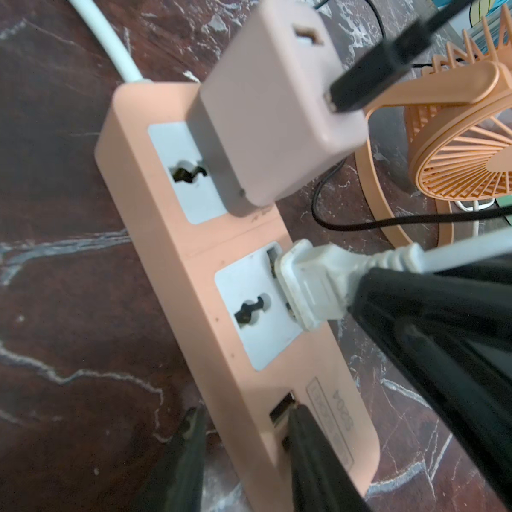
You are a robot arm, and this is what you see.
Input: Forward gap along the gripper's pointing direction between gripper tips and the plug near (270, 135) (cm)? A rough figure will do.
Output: Around 2 centimeters to go.
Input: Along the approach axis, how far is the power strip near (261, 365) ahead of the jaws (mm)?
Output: Roughly 8 millimeters.
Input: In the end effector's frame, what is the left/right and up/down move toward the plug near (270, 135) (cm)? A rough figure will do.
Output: Move the gripper 1 centimeter right and 8 centimeters up.
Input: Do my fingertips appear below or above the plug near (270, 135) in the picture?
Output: In the picture, the fingertips are below the plug near (270, 135).
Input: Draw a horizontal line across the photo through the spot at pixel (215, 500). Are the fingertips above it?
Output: Yes.
